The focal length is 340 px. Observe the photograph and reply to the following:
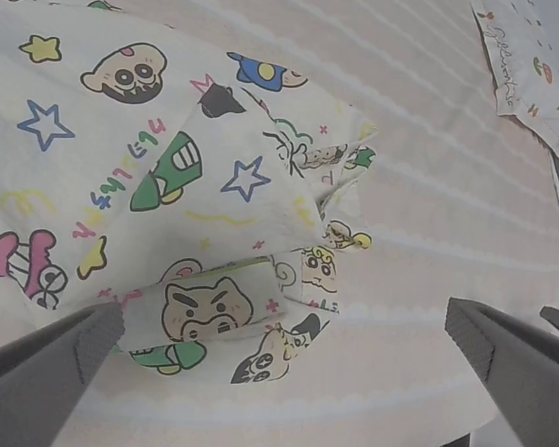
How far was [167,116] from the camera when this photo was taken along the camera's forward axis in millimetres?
191

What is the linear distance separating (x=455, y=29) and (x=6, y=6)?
71.9 cm

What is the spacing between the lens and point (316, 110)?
0.799 ft

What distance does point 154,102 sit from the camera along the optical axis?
18.6 centimetres

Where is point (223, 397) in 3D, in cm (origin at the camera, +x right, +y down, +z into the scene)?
(-3.6, 11.8, 22.4)

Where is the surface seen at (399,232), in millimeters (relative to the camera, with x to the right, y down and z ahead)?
(123, 12, 348)

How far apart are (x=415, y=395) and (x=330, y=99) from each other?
29.8 cm

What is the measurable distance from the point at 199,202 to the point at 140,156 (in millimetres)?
44

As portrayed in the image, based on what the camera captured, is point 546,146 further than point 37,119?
Yes

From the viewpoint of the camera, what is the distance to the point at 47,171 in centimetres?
15.4

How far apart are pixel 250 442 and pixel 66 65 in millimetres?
270

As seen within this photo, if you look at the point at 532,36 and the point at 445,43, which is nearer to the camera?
the point at 445,43

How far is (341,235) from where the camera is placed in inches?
11.35

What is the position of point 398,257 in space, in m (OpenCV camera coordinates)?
(0.120, 0.037, 0.342)

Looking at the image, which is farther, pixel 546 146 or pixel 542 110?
pixel 546 146

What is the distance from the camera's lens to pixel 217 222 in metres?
0.195

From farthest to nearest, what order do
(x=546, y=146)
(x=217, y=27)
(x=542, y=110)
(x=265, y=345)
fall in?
(x=546, y=146) > (x=542, y=110) > (x=217, y=27) > (x=265, y=345)

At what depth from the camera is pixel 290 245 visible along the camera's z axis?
0.225m

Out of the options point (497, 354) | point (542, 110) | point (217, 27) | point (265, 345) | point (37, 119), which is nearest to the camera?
point (497, 354)

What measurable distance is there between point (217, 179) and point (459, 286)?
343 millimetres

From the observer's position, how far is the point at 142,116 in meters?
0.183

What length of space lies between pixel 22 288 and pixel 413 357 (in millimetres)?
330

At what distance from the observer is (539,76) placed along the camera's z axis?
570mm
